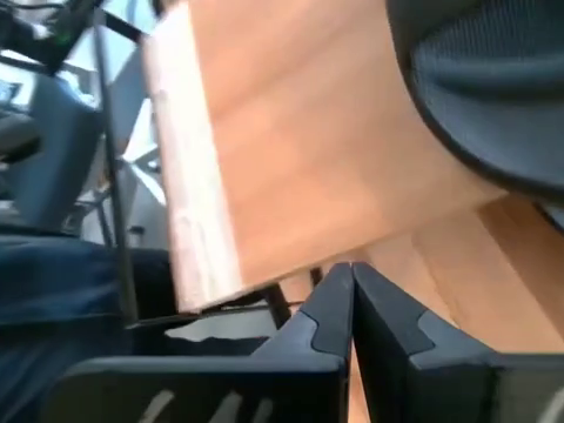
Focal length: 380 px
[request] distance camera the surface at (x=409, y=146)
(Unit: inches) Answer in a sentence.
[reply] The distance between the lens and the surface at (x=409, y=146) is 5.8 in.
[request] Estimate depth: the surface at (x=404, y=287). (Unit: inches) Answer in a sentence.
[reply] From where the picture was taken, the surface at (x=404, y=287) is about 11.3 in away.
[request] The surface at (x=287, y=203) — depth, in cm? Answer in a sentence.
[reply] The z-distance from the camera to the surface at (x=287, y=203) is 18.3 cm.
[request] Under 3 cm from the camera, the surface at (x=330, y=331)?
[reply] No.
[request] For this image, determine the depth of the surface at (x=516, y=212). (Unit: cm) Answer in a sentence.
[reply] From where the picture was taken, the surface at (x=516, y=212) is about 24.6 cm away.
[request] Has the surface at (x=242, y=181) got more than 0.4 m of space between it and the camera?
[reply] No.
